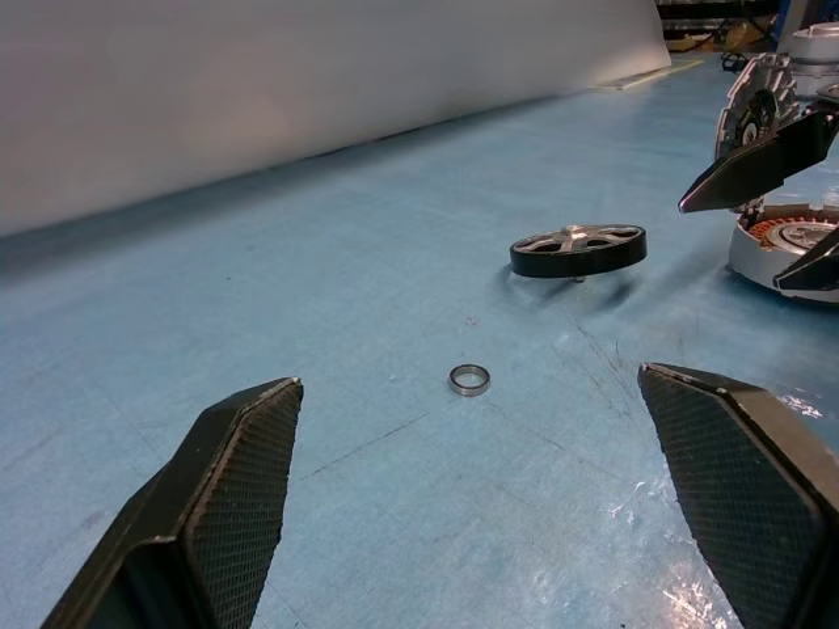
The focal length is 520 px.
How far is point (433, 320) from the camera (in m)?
0.294
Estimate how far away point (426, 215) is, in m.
0.428
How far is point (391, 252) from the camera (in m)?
0.372
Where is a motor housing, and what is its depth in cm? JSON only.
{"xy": [788, 248], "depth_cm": 28.1}
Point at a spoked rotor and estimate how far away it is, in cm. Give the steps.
Position in the image: (577, 248)
Endpoints: (510, 252), (646, 252)
Span in the image = 646 - 510 = 136 px
Real span: about 7.7 cm
Distance from the camera = focal length * real span / span in the image = 520 * 7.7 / 136 = 29.4 cm
